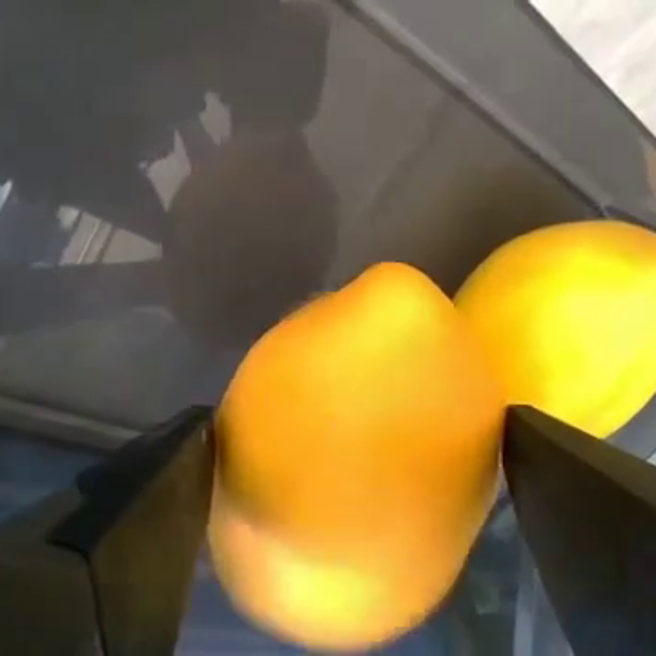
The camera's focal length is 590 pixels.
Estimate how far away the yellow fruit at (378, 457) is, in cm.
10.2
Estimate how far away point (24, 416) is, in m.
0.152
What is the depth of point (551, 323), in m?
0.126
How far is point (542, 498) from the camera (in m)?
0.091
